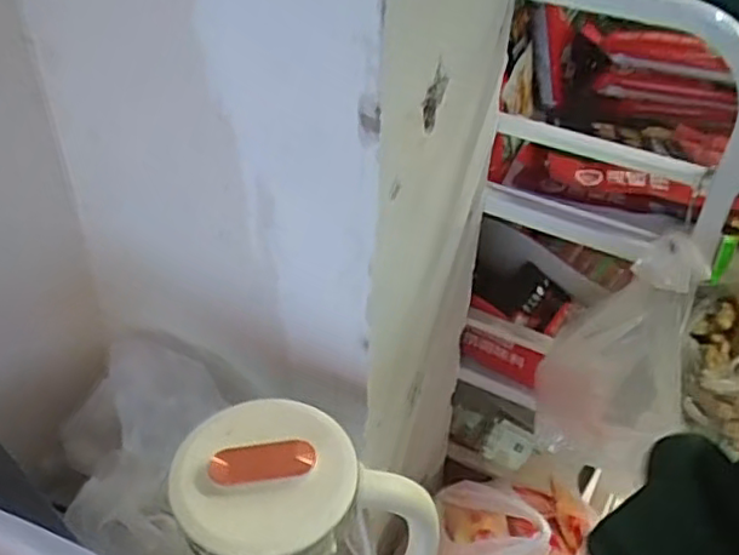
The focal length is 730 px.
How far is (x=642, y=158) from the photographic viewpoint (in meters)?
0.64

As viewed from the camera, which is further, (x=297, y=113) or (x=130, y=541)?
(x=130, y=541)

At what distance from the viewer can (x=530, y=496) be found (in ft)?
2.89

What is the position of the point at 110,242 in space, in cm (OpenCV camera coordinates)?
(-23.7, -3.2, 66.7)

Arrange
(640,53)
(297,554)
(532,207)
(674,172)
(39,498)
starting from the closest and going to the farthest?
(297,554)
(39,498)
(674,172)
(532,207)
(640,53)

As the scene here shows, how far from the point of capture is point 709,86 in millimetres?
794

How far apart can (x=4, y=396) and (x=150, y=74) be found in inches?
15.21

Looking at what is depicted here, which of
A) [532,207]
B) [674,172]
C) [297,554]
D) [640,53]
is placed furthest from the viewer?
[640,53]

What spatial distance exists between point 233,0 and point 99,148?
197 millimetres

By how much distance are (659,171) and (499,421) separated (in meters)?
0.57

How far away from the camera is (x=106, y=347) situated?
73.3 cm

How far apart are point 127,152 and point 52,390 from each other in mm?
295

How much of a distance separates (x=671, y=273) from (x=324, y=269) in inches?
12.71

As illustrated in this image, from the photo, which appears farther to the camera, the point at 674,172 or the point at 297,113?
the point at 674,172

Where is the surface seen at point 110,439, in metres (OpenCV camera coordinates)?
(-0.242, 0.152, 0.682)

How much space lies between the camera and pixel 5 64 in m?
0.58

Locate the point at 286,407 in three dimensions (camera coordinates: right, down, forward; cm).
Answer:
(-6.3, 9.8, 54.9)

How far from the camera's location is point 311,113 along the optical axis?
476mm

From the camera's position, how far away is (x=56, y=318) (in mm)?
713

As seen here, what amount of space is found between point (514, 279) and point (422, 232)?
0.34 metres

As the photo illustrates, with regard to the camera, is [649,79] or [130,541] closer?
[130,541]

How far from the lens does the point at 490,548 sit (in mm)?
752

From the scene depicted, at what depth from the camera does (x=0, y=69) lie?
23.16 inches
